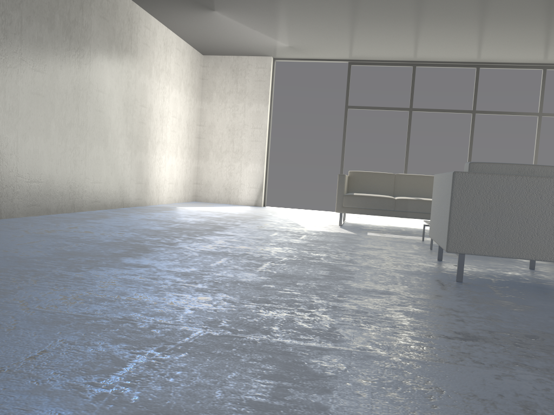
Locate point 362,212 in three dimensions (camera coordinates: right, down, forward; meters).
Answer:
(0.97, 0.05, 5.41)

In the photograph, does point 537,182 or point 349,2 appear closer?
point 537,182

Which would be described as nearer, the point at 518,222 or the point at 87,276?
the point at 87,276

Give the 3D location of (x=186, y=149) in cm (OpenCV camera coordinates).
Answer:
(-146, -93, 778)

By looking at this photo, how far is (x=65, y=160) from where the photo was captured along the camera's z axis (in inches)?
186

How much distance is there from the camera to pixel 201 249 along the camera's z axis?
3106 millimetres

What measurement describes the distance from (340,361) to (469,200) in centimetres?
155

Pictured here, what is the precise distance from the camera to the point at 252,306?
181 cm

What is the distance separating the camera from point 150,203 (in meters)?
6.63

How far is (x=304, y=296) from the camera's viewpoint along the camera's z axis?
2023mm

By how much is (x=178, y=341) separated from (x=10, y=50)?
358cm

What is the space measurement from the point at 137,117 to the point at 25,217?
2.29m

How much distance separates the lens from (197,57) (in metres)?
7.91

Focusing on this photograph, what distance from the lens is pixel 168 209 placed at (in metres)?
6.12

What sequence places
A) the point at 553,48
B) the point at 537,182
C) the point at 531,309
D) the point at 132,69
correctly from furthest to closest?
the point at 553,48 → the point at 132,69 → the point at 537,182 → the point at 531,309

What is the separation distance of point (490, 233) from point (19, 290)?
2.23 m

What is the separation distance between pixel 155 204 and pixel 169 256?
4180 mm

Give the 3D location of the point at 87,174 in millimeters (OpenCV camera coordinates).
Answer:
(-2023, -355, 5119)

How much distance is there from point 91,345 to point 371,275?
1.66 metres

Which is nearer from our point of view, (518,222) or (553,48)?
(518,222)

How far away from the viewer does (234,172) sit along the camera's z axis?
26.7 feet

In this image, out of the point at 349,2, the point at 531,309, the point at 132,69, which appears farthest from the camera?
the point at 132,69

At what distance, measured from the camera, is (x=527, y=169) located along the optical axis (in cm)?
254
